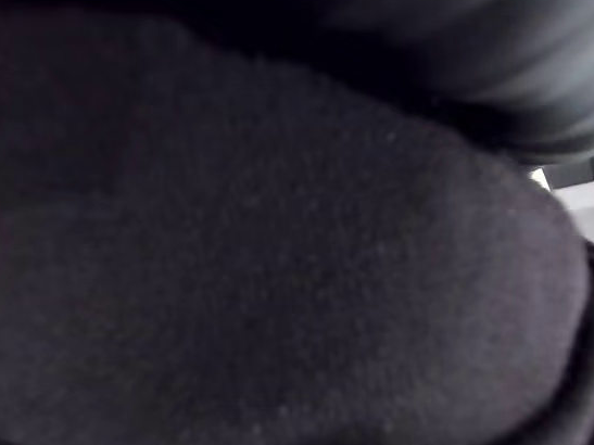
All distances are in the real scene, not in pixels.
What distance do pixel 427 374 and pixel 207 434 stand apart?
0.04 metres

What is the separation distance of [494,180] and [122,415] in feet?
0.27

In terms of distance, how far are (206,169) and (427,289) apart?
48mm

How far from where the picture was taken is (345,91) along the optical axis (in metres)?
0.06

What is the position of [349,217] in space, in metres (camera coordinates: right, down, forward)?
(0.010, -0.001, 0.063)

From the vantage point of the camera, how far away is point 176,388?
55 mm

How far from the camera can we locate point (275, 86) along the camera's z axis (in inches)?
2.48

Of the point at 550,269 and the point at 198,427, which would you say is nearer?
the point at 198,427

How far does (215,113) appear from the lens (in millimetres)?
62

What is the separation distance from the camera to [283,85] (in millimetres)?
63

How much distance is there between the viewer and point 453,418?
0.197 ft

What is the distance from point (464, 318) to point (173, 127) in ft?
0.22

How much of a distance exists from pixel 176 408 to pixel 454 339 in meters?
0.05

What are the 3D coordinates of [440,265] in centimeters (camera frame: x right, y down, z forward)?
(2.8, 0.9, 6.4)

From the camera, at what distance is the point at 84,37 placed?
2.37 inches

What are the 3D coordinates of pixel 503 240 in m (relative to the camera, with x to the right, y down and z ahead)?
(0.043, 0.004, 0.069)

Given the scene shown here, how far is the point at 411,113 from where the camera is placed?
0.217 ft

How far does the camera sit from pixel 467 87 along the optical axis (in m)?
0.06
